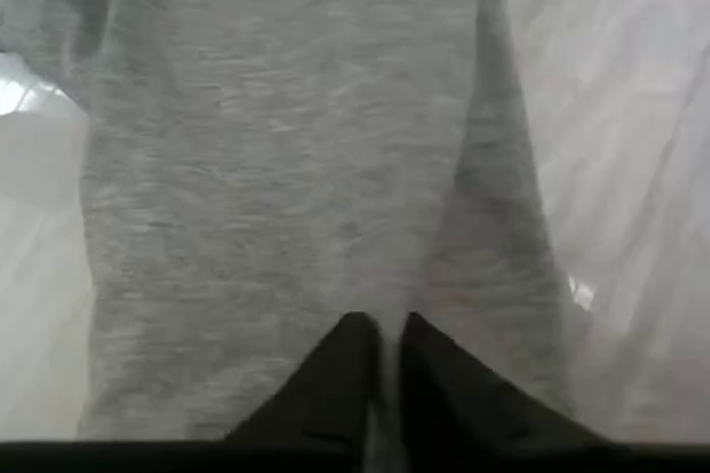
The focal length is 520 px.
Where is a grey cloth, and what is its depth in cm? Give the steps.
Location: (311, 174)
Edges: (82, 202), (531, 165)
Size in the image = √((531 − 82)² + (202 − 165)²) = 451 px
True size ≈ 11.4 cm
Depth = focal length × true size ÷ size in the image = 520 × 11.4 ÷ 451 = 13.1 cm
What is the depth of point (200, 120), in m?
0.134
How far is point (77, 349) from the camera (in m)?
0.139
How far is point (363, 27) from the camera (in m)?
0.130
